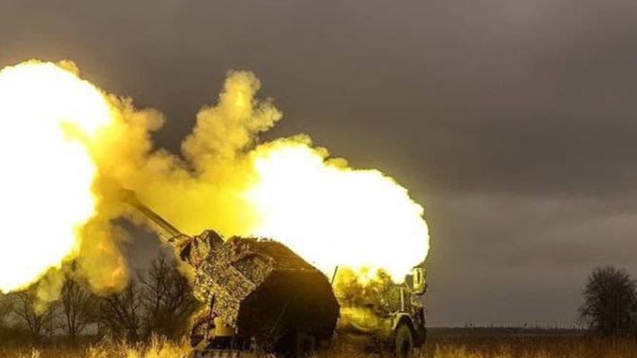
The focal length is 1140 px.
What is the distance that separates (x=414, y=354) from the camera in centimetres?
3051

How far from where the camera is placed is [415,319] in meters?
31.2

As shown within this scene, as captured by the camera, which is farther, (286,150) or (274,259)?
(286,150)

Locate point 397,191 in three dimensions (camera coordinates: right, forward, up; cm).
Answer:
(226, 3272, -37)

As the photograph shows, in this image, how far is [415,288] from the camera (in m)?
30.7

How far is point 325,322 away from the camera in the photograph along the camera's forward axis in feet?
87.6

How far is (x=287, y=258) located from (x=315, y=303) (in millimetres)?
1326

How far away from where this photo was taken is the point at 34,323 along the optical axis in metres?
64.7

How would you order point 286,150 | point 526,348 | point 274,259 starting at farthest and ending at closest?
1. point 526,348
2. point 286,150
3. point 274,259

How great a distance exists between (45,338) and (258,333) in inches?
1613

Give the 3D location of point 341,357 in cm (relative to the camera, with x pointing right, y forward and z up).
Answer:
(52, 2612, -410)

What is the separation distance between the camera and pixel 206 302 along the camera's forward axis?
2609 cm

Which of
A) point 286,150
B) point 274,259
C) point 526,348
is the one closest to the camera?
point 274,259

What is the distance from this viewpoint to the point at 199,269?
2621 cm

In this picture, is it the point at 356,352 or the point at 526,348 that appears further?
the point at 526,348

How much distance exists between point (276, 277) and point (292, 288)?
26.7 inches

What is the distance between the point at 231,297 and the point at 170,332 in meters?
32.9

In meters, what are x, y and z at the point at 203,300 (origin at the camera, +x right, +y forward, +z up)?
(-2.63, 26.11, -2.78)

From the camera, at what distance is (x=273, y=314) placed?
84.0 ft

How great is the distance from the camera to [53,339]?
200ft

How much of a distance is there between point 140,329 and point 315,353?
105ft

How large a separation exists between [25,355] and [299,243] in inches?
335

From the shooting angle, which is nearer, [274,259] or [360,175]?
[274,259]
